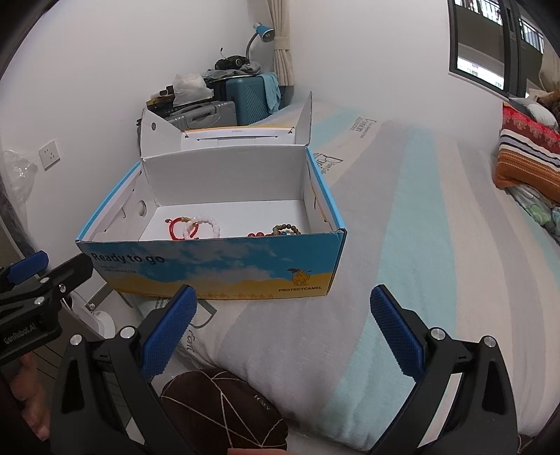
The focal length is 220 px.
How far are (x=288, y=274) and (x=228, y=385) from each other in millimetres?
156

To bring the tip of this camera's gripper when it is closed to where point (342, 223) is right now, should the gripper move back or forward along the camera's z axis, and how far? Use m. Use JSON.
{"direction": "forward", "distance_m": 0.078}

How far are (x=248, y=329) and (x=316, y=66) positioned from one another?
1.395 meters

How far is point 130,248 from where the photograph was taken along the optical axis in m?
0.190

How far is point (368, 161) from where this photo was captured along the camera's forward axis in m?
0.634

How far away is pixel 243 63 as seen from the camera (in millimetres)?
922

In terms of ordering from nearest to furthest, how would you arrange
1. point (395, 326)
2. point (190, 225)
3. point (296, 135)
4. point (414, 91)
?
point (395, 326) < point (190, 225) < point (296, 135) < point (414, 91)

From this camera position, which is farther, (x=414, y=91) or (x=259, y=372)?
(x=414, y=91)

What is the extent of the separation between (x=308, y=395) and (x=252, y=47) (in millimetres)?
1652

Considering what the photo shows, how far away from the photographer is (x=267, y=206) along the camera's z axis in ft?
1.379

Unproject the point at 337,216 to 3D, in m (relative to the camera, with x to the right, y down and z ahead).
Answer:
(0.053, -0.012, 0.216)

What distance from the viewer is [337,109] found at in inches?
42.74

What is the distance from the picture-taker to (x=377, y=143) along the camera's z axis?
0.794m

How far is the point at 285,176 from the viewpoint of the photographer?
404 millimetres

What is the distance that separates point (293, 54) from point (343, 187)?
114.8cm

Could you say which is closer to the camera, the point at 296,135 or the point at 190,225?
the point at 190,225

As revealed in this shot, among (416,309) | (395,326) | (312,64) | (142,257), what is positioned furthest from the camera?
(312,64)

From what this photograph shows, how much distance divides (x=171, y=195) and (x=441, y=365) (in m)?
0.478

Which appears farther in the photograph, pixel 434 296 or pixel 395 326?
pixel 434 296

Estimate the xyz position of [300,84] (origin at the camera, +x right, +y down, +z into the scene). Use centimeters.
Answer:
(9.6, -93.1, 116.8)

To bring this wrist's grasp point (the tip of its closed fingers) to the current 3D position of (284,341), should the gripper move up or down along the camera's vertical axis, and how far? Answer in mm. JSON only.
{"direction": "down", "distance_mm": 97}

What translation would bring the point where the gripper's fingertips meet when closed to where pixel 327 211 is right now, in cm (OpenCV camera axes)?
(4.7, -5.5, 11.3)

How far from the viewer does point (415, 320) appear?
73mm

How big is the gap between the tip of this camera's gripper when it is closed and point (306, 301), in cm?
15.5

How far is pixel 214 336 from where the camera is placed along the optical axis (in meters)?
0.239

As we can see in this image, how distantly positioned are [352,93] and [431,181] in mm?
831

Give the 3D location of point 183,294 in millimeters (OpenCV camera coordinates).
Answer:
(-50, 32, 93)
